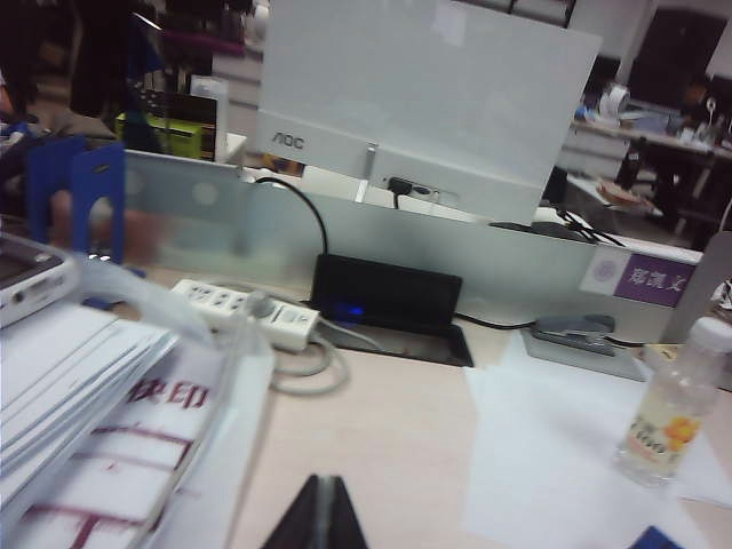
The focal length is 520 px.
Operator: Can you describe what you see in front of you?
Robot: I see an office desk with a white power strip, a black device, papers, a plastic bag and a clear bottle, with a low partition and the back of a white monitor behind them.
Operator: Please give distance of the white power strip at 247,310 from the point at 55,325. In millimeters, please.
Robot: 215 mm.
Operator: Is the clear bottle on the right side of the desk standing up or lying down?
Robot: The bottle is standing upright.
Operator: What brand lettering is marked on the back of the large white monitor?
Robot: AOC
